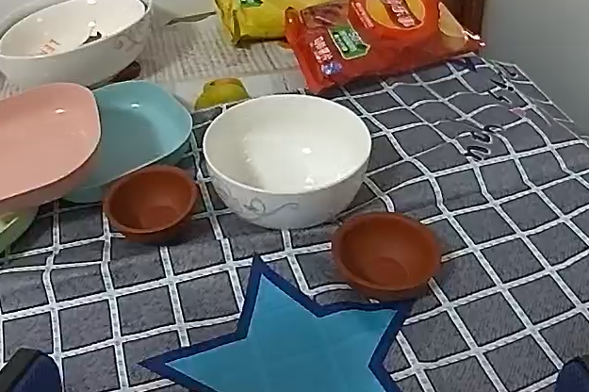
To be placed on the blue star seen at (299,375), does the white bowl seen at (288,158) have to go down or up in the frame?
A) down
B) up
A
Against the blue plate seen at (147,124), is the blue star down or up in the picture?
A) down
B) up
A
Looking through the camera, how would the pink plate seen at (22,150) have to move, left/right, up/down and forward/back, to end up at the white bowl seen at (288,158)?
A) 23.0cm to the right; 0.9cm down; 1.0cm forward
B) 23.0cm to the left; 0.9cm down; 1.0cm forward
A
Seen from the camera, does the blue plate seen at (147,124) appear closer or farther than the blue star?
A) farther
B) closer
A
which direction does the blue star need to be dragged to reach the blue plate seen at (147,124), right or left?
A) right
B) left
B
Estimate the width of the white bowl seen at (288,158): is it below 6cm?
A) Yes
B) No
B
